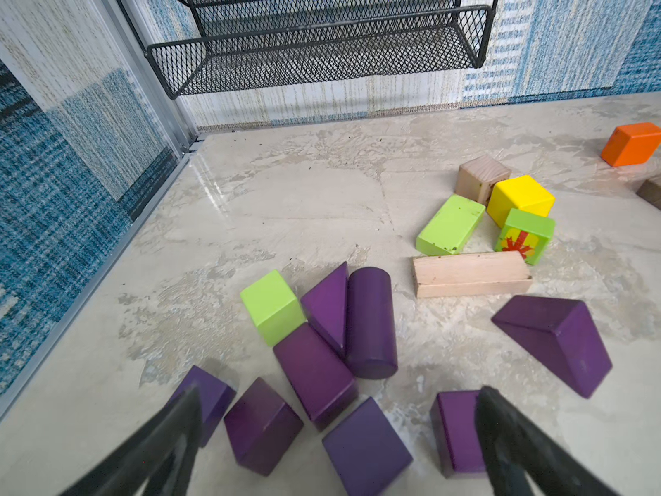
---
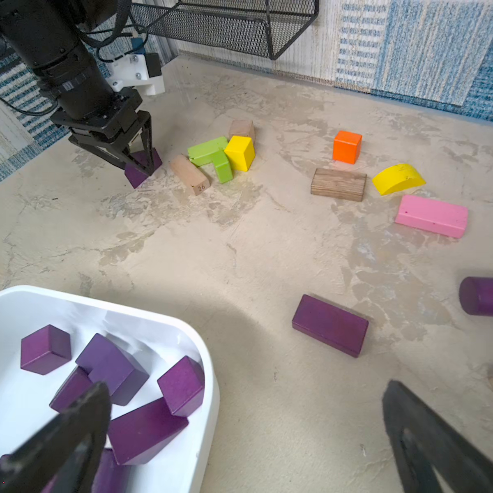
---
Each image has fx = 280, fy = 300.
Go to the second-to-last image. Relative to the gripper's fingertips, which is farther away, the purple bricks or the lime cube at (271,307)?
lime cube
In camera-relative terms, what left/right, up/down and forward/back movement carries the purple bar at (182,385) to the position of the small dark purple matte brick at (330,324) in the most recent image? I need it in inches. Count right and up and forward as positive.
(+4.8, +1.5, +0.9)
